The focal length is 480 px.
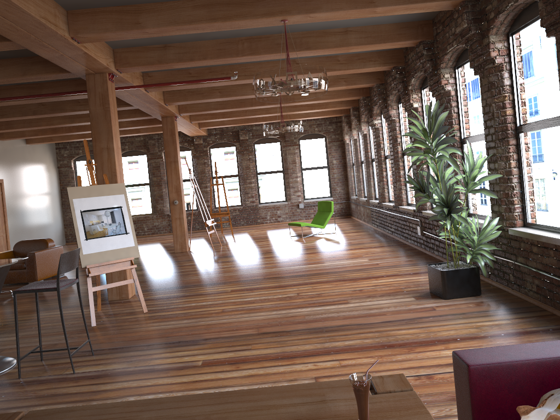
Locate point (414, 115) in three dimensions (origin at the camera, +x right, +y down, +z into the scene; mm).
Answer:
(2227, -1193, 8034)

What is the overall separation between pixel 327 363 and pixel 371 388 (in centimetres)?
174

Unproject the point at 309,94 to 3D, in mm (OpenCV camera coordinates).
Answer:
(337, -1067, 5573)

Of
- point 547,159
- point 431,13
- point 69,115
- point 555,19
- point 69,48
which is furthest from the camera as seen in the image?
point 69,115

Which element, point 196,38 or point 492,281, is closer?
point 492,281

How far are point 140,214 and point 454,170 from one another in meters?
11.7

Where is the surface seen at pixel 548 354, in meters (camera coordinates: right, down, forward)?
(1.10, 0.68, 1.99)

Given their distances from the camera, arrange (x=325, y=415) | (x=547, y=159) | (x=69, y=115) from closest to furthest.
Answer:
(x=325, y=415), (x=547, y=159), (x=69, y=115)

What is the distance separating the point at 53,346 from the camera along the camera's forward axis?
4735mm

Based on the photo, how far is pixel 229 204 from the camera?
15981mm

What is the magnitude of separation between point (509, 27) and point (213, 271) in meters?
5.60

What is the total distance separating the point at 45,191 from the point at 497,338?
554 inches

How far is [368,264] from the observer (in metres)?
7.39

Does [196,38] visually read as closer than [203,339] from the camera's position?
No

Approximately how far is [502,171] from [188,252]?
7433 millimetres

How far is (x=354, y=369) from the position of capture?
3.50m

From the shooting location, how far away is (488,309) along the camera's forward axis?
4618 millimetres

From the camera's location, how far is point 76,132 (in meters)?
12.4

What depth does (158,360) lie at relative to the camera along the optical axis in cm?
408

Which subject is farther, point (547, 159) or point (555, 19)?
point (547, 159)

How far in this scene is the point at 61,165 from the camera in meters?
15.7

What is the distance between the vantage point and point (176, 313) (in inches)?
220

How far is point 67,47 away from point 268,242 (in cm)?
692
